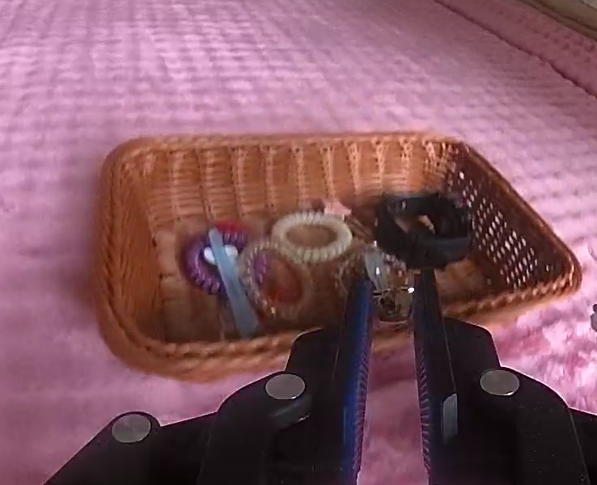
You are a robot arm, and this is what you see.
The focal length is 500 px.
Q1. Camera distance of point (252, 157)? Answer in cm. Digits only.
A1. 36.6

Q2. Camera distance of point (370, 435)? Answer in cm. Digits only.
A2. 25.8

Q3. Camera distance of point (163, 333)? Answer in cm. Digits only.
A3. 27.8

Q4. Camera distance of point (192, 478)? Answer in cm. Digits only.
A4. 7.4

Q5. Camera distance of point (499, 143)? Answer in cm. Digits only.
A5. 54.1

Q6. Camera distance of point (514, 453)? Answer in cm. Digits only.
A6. 6.6

